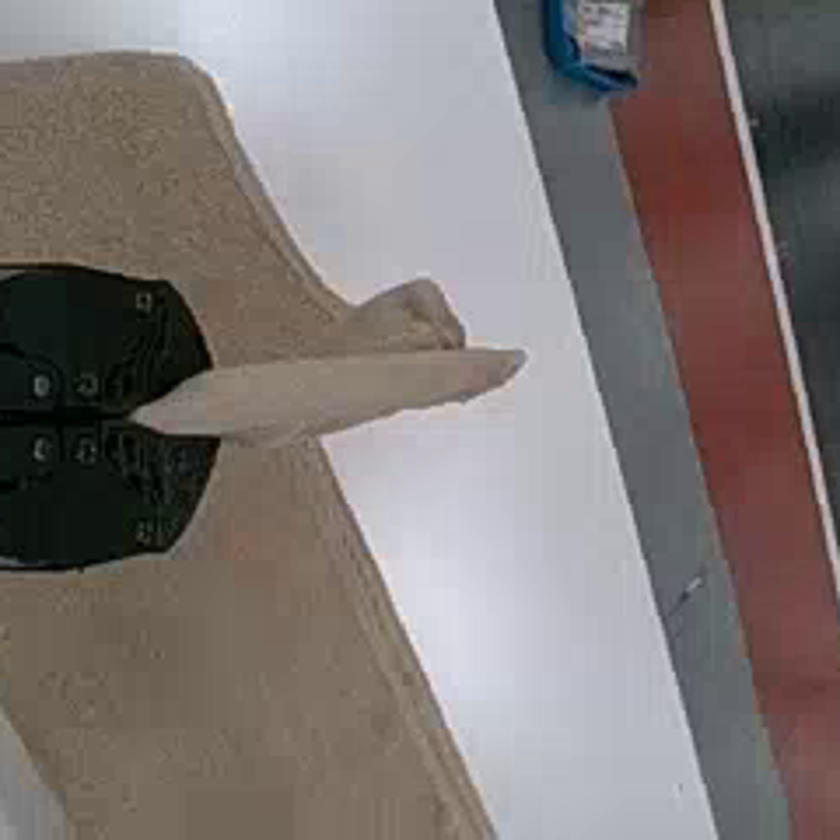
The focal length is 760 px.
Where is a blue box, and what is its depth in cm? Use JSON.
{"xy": [582, 71], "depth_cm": 192.1}
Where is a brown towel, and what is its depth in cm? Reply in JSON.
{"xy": [222, 666], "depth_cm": 33.3}
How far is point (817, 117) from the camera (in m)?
3.369
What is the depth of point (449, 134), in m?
0.465
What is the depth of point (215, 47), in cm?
35.6
